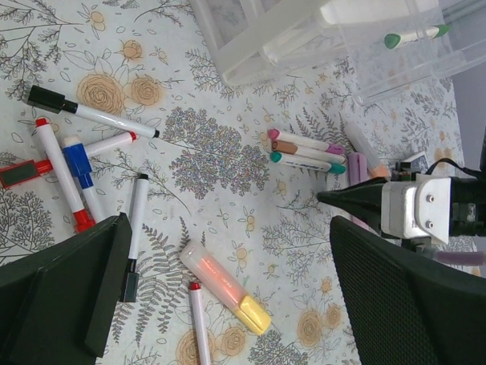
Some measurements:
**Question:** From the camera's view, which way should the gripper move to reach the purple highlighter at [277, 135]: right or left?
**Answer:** Right

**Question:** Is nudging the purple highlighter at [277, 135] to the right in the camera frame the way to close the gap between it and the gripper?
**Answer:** No

